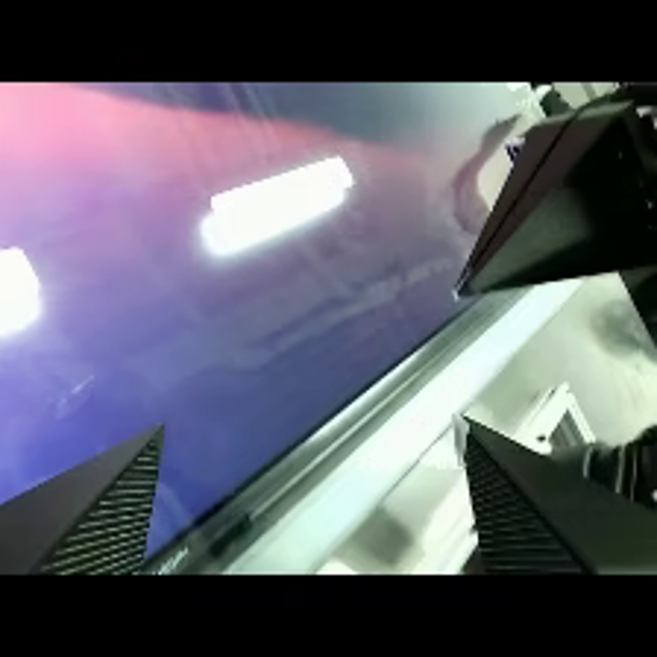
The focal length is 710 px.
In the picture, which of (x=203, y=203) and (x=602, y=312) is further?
(x=602, y=312)

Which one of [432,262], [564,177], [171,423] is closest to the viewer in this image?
[564,177]

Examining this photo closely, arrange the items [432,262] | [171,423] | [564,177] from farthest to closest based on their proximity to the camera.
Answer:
[432,262]
[171,423]
[564,177]

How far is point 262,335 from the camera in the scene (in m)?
0.507

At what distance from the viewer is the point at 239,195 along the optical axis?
1.750ft

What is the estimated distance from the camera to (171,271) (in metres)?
0.467

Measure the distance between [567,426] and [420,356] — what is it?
0.205m

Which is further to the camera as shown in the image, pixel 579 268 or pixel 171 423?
pixel 171 423

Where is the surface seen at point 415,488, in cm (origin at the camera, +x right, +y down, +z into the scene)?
(8.6, 11.7, 55.4)

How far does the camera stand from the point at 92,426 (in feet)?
1.298

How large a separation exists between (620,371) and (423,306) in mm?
404

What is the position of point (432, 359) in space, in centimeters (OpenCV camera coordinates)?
(11.5, 1.8, 64.4)

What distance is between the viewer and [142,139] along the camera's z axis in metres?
0.483

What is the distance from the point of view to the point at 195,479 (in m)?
0.431

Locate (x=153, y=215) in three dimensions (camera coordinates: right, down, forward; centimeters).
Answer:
(-10.2, -8.3, 47.0)

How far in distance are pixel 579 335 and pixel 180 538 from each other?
62.1 cm

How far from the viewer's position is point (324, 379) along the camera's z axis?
538mm

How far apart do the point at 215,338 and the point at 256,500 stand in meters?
0.110

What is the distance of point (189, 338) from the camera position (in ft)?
1.511

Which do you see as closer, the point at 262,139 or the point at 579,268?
the point at 579,268

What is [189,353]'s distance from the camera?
0.457 meters

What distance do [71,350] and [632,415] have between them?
750 millimetres

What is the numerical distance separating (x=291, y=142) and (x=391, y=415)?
24.4 cm
